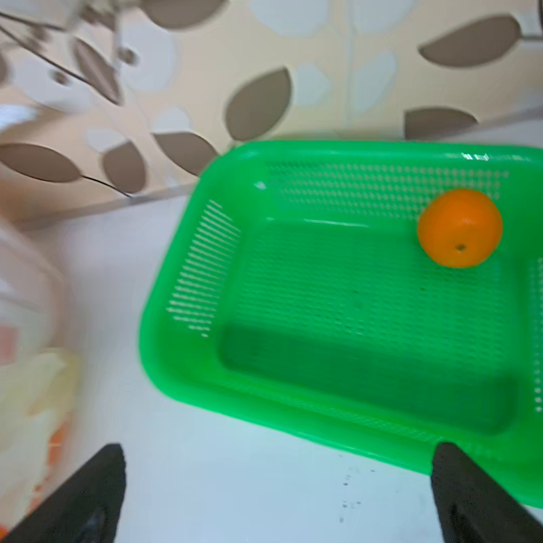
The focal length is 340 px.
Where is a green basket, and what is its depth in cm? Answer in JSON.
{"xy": [308, 327], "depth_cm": 38.1}
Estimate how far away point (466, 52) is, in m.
0.397
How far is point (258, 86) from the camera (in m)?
0.417
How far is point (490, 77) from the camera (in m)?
0.423
